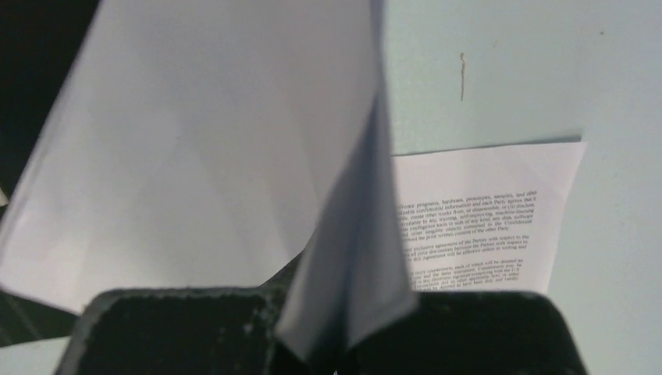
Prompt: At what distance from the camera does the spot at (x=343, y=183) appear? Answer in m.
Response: 0.20

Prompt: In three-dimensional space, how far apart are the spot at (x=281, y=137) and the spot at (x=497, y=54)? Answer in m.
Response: 0.13

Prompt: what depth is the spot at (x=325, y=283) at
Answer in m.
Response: 0.08

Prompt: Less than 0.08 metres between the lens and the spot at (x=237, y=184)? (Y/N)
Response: N

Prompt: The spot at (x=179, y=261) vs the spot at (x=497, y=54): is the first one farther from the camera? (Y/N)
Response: Y

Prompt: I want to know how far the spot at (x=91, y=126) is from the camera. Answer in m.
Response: 0.17

